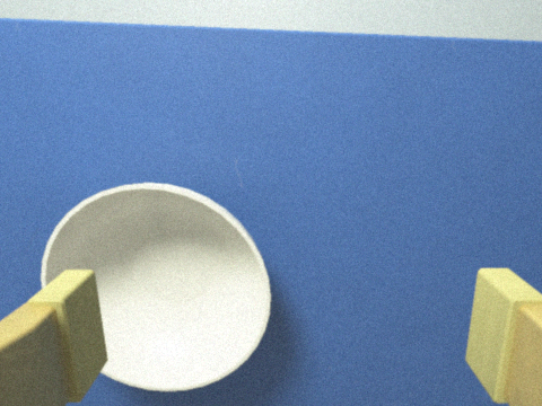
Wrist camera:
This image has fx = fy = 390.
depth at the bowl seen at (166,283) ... 0.34 meters
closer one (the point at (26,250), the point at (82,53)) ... the point at (82,53)
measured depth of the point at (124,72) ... 0.30 meters
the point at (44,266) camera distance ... 0.29 meters
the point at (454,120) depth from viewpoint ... 0.29 meters
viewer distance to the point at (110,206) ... 0.30 meters
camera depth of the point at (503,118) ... 0.29 meters
